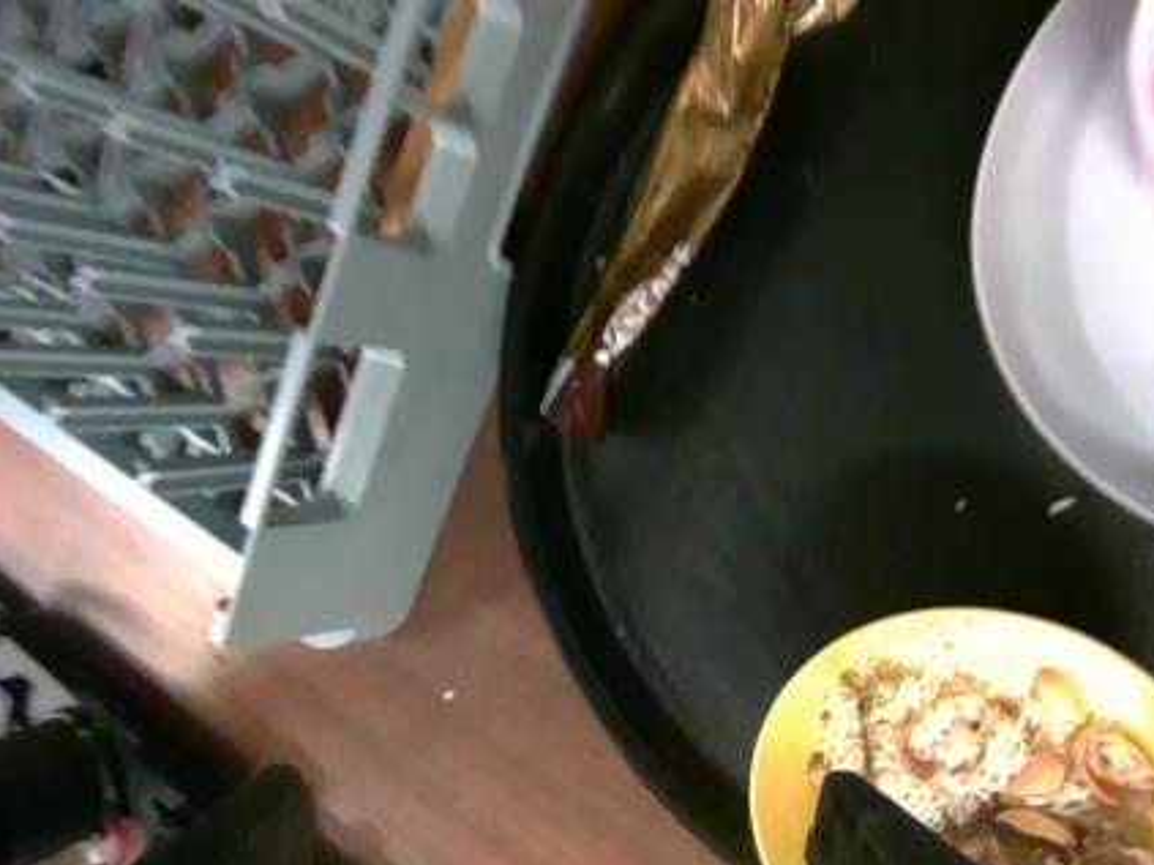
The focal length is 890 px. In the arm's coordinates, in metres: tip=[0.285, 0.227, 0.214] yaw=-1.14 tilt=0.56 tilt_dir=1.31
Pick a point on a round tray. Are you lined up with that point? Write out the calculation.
Round tray: pixel (819, 489)
Spot straight below the gripper: (850, 549)
Gap right in the image: about -0.011 m
Gap up in the image: about 0.019 m
Image right, in the arm's axes = (cos(yaw), sin(yaw)) = (cos(-1.14), sin(-1.14)) = (0.418, -0.909)
Image up, in the arm's axes = (-sin(yaw), cos(yaw)) = (0.909, 0.418)
Move = gap right * image right + gap up * image up = -0.011 * (0.418, -0.909) + 0.019 * (0.909, 0.418) = (0.013, 0.018) m
New position = tip + move = (0.285, 0.227) + (0.013, 0.018) = (0.298, 0.245) m
Length of the move = sqrt(0.013^2 + 0.018^2) = 0.022 m
Lined up (within 0.02 m)? 0.022 >= 0.02, so no
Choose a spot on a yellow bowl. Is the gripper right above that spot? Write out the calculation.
Yellow bowl: pixel (1013, 642)
Spot straight below the gripper: (850, 549)
Gap right in the image: about 0.049 m
Gap up in the image: about -0.023 m
Image right, in the arm's axes = (cos(yaw), sin(yaw)) = (cos(-1.14), sin(-1.14)) = (0.418, -0.909)
Image up, in the arm's axes = (-sin(yaw), cos(yaw)) = (0.909, 0.418)
Move = gap right * image right + gap up * image up = 0.049 * (0.418, -0.909) + (-0.023) * (0.909, 0.418) = (0.000, -0.054) m
New position = tip + move = (0.285, 0.227) + (0.000, -0.054) = (0.285, 0.173) m
Length of the move = sqrt(0.000^2 + (-0.054)^2) = 0.054 m
Lined up (within 0.02 m)? 0.054 >= 0.02, so no
